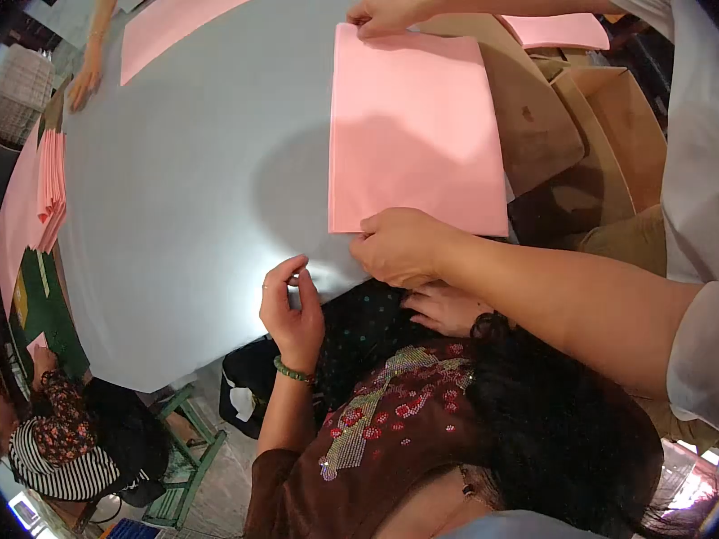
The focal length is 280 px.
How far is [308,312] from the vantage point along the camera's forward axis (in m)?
0.304

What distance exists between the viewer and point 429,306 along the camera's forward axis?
1.158ft

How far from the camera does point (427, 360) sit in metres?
0.306

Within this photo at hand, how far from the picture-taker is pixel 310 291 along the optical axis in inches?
12.24

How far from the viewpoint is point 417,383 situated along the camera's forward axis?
267 mm

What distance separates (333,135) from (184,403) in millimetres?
978

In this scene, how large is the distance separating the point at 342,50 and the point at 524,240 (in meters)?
0.772

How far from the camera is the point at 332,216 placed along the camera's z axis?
350mm

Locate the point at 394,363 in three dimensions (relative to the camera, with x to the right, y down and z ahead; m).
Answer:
(0.043, 0.117, 0.330)

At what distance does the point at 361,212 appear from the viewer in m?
0.344

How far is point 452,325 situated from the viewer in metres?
0.338

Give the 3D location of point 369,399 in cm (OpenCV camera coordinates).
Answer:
(1.0, 13.8, 27.1)

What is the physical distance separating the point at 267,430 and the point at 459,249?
0.349 m

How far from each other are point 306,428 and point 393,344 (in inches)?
6.88

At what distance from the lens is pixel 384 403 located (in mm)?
256

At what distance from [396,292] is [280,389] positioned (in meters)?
0.214

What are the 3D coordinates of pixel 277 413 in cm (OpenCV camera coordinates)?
(-11.2, 19.5, 32.9)
